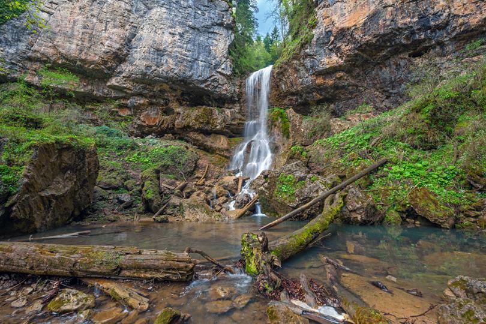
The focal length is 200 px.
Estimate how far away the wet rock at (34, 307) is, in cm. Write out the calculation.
Edge pixels: (25, 311), (44, 304)
Real span ~ 22.4 cm
Span in the image = sqrt((44 - 25)**2 + (311 - 304)**2) = 20 px
Distance = focal length * real span / span in the image = 200 * 22.4 / 20 = 224.0 cm
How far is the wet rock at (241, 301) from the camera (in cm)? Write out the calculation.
Edge pixels: (235, 308), (250, 294)
Real span ~ 24.1 cm
Span in the image = sqrt((250 - 235)**2 + (308 - 294)**2) = 21 px
Distance = focal length * real span / span in the image = 200 * 24.1 / 21 = 229.5 cm
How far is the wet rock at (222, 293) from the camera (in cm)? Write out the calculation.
Edge pixels: (208, 293), (235, 291)
Real span ~ 34.5 cm
Span in the image = sqrt((235 - 208)**2 + (293 - 291)**2) = 27 px
Distance = focal length * real span / span in the image = 200 * 34.5 / 27 = 255.6 cm
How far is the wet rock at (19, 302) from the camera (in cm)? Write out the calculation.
Edge pixels: (11, 306), (27, 298)
Real span ~ 20.7 cm
Span in the image = sqrt((27 - 11)**2 + (306 - 298)**2) = 18 px
Distance = focal length * real span / span in the image = 200 * 20.7 / 18 = 230.0 cm
